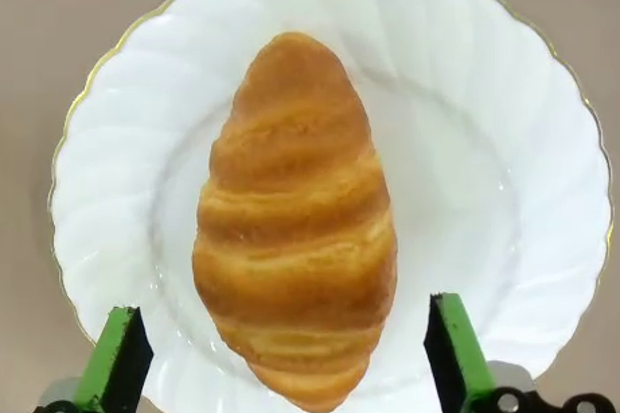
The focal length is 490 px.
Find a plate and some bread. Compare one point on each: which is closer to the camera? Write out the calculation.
Plate: pixel (488, 160), depth ≈ 15.7 cm
Bread: pixel (295, 218), depth ≈ 13.6 cm
Compare the depths: 13.6 < 15.7
Closer to the camera: bread
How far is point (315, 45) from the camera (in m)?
0.13
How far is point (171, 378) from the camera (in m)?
0.21
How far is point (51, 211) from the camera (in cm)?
17.5
